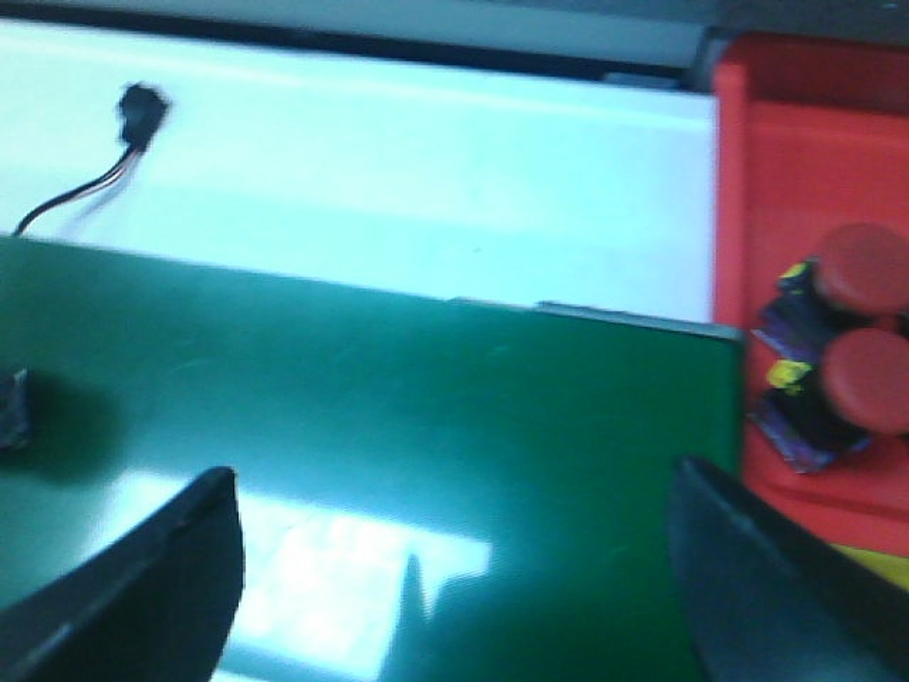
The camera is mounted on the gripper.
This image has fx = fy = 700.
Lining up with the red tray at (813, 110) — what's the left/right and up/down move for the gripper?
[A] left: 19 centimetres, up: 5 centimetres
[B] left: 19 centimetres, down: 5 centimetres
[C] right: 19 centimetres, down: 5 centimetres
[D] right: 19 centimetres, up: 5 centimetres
[D] right: 19 centimetres, up: 5 centimetres
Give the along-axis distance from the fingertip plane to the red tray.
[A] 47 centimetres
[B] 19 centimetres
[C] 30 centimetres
[C] 30 centimetres
